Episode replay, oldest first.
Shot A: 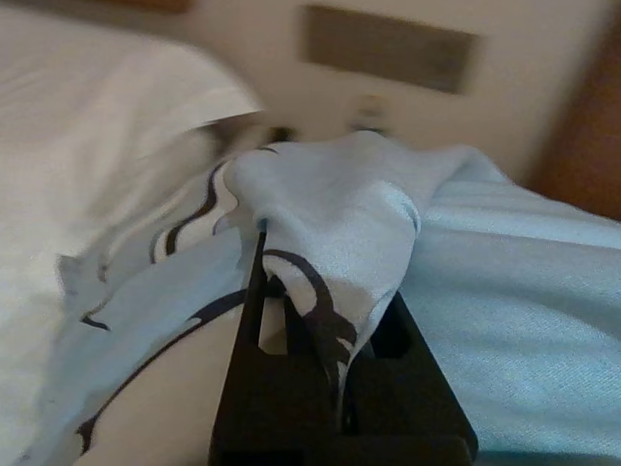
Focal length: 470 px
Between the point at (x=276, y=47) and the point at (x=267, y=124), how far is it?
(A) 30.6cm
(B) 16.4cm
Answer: (B)
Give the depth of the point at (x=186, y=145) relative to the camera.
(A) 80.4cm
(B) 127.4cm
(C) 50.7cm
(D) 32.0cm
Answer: (A)
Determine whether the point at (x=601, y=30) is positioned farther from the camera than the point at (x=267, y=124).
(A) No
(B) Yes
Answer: (A)
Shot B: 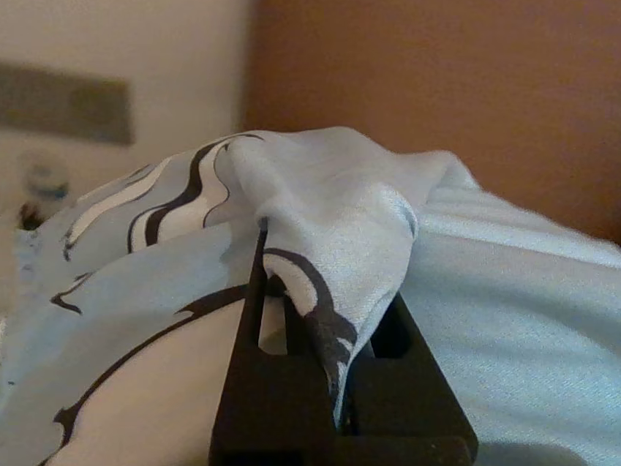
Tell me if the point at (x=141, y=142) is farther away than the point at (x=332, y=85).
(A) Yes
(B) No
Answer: (A)
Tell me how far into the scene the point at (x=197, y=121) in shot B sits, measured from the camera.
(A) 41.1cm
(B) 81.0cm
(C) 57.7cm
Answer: (C)
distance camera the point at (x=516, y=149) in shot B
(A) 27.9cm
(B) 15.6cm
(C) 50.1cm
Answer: (C)
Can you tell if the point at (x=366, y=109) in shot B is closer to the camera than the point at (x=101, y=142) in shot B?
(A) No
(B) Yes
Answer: (B)
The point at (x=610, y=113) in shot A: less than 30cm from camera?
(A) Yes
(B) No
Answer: (B)
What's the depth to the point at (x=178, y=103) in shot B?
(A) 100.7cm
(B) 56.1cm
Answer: (B)
